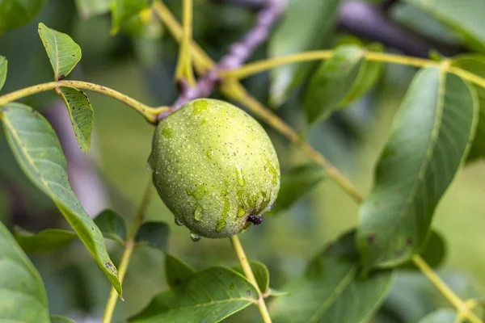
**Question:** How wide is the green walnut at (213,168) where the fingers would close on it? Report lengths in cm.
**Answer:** It measures about 4.3 cm.

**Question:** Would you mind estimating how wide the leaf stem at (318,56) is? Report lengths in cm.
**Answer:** Best guess: 0.3 cm.

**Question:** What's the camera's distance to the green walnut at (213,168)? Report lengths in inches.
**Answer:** About 9.2 in.

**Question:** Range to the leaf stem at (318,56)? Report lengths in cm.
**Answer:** Around 31.0 cm.

